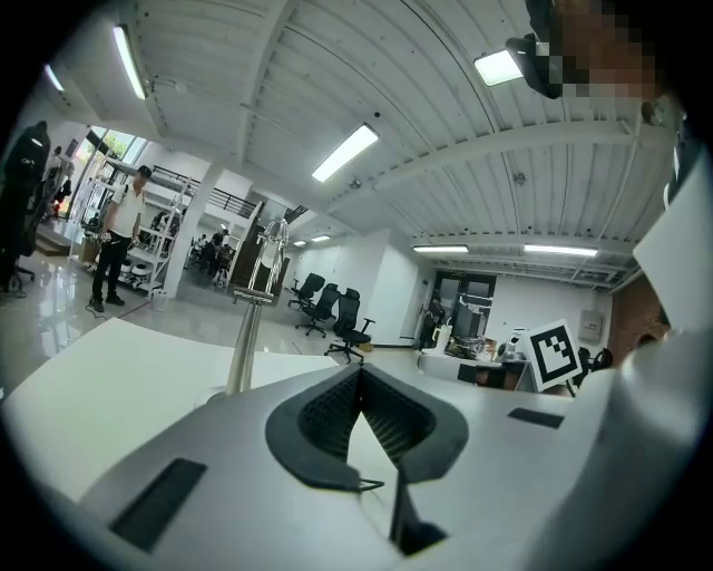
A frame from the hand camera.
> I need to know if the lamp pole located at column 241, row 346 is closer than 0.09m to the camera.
No
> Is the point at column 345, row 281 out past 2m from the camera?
Yes
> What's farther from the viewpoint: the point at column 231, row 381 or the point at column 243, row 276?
The point at column 243, row 276
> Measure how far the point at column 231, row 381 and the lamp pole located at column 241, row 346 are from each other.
0.07m
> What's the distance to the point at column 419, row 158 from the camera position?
1.71m
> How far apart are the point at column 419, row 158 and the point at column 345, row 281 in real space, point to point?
3.23m
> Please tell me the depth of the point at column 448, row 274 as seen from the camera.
4.82m
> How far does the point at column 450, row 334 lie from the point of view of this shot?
1.54m
